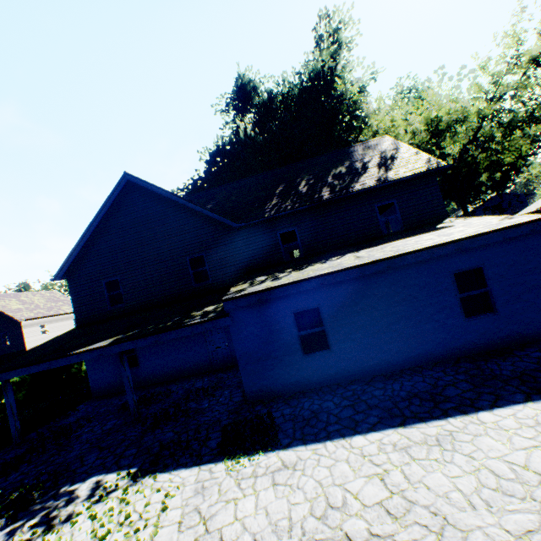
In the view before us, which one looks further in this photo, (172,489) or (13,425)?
(13,425)

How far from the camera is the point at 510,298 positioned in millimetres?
8016

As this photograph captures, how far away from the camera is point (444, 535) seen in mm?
3340

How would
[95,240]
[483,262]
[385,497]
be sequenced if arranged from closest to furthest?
[385,497]
[483,262]
[95,240]

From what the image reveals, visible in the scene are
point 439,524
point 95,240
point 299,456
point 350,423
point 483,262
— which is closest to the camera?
point 439,524

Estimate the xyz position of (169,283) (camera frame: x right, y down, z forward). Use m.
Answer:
(-5.42, 0.70, 14.52)

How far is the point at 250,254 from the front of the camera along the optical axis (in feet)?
46.1

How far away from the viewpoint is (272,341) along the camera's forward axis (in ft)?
28.9

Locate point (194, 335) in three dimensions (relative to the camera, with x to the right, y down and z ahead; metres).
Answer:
(-4.00, 3.42, 14.29)

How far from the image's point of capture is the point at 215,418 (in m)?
8.27

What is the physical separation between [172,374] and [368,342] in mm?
10673

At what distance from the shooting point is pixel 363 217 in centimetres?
1343

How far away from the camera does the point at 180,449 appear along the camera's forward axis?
23.0ft

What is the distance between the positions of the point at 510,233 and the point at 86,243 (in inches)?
740

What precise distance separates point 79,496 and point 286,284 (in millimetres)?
7197

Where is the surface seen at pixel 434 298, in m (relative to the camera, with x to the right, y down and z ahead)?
(5.02, 0.86, 8.26)

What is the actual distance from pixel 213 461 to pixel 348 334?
5022mm

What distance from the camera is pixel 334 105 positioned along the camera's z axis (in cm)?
2383

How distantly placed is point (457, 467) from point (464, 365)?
413cm

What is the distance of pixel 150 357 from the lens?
1455cm

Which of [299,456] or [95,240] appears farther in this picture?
[95,240]

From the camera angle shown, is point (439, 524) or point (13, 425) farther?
point (13, 425)

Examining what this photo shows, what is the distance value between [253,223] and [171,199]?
483 cm
